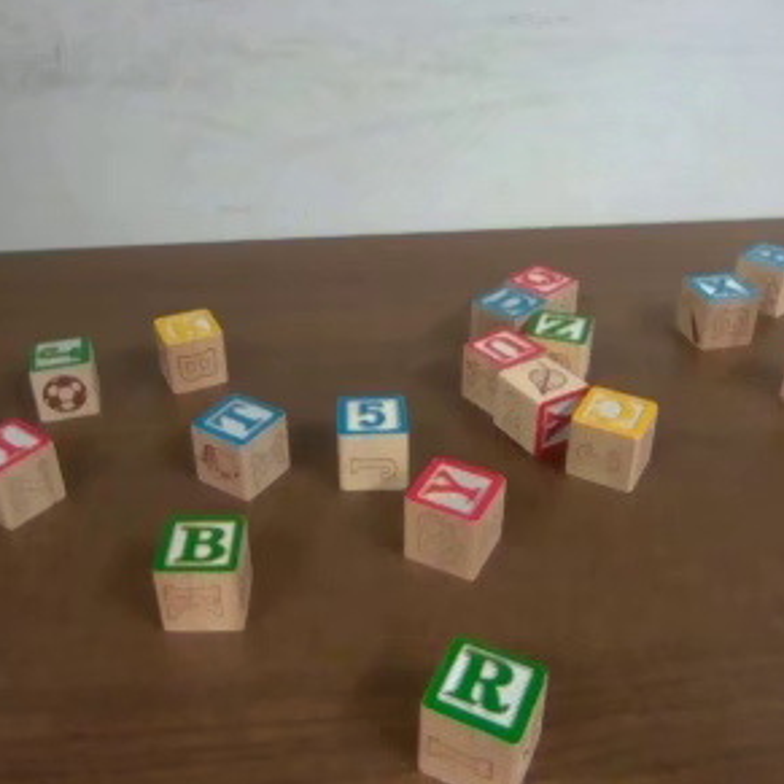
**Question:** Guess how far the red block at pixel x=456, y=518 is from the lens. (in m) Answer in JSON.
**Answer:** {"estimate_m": 0.322}

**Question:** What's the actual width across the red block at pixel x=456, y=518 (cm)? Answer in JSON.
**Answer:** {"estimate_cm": 3.9}

